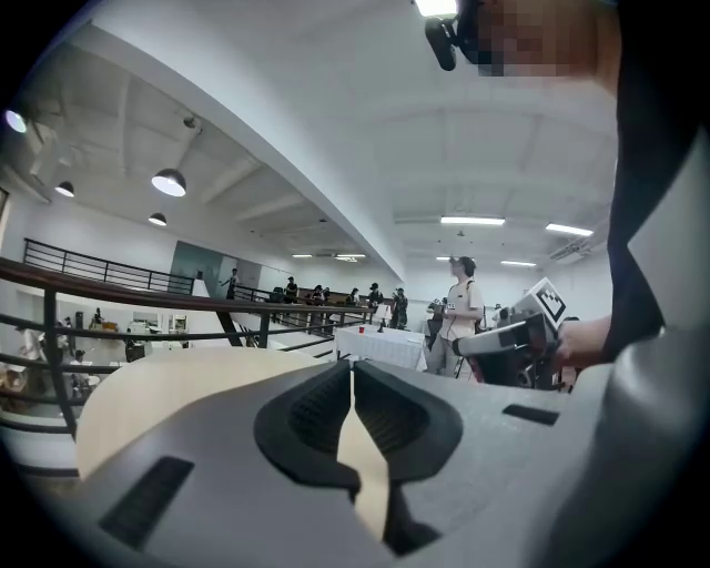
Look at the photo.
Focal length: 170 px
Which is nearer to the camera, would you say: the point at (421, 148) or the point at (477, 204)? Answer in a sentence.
Comparing the point at (421, 148) and the point at (477, 204), the smaller distance from the camera belongs to the point at (421, 148).
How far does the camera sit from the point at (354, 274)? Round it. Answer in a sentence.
The picture puts the point at (354, 274) at a depth of 22 ft.
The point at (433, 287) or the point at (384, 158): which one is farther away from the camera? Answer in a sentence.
Measured from the camera, the farther of the point at (433, 287) and the point at (384, 158) is the point at (433, 287).
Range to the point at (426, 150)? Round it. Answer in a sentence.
Measured from the camera, the point at (426, 150) is 7 ft away.
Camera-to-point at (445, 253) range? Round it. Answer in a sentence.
By my estimate, the point at (445, 253) is 20 ft from the camera.
